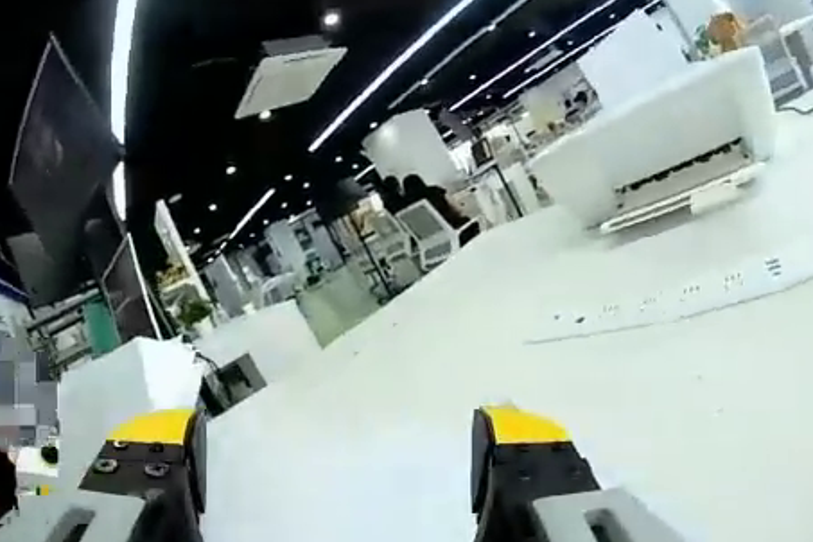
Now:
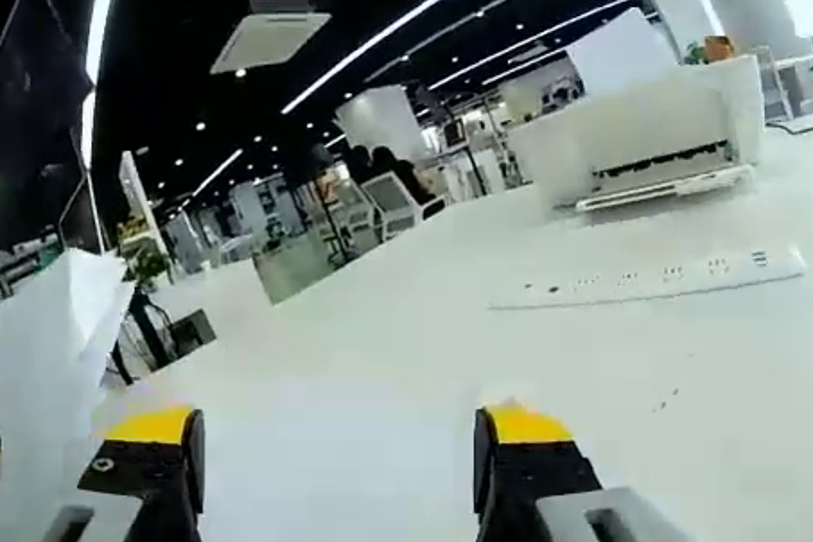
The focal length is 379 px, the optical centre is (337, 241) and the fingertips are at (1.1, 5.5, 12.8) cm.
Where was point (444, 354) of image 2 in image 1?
[484, 389]
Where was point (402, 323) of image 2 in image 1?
[446, 360]
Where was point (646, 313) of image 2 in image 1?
[667, 335]
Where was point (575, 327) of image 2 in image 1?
[602, 355]
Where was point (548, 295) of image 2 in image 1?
[576, 325]
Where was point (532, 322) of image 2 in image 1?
[563, 352]
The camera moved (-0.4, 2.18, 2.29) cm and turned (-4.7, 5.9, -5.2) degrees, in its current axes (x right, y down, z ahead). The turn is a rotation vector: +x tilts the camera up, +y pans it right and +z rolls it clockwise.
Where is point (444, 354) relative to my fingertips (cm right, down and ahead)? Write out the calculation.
Same point in image 1: (484, 389)
Lens distortion: too large to triangulate
Depth: about 28.3 cm
Right of the camera: about 8.5 cm
Down from the camera: about 8.9 cm
From the fingertips = (right, down, depth) - fingertips = (8.5, 8.9, 28.3) - (1.1, 5.5, 12.8) = (7.4, 3.4, 15.5) cm
Between the fingers? no
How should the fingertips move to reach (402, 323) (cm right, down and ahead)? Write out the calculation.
Same point in image 1: (446, 360)
Lens distortion: too large to triangulate
Depth: about 38.1 cm
Right of the camera: about 6.8 cm
Down from the camera: about 8.5 cm
From the fingertips = (right, down, depth) - fingertips = (6.8, 8.5, 38.1) - (1.1, 5.5, 12.8) = (5.7, 3.0, 25.3) cm
Between the fingers? no
